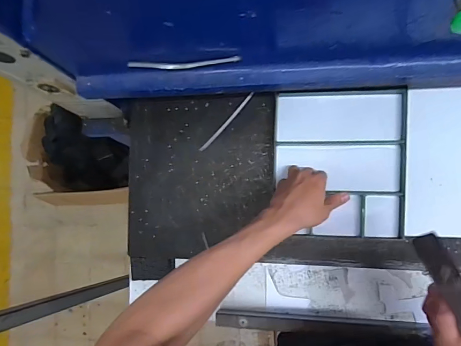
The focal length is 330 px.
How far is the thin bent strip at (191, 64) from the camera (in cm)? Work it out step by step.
Edges: (128, 67), (240, 60)
Physical span ≈ 14.6 cm
Apparent span = √((240 − 128)² + (67 − 60)²) = 112 px
Depth = focal length × physical span / apparent span = 330 × 14.6 / 112 = 43.0 cm
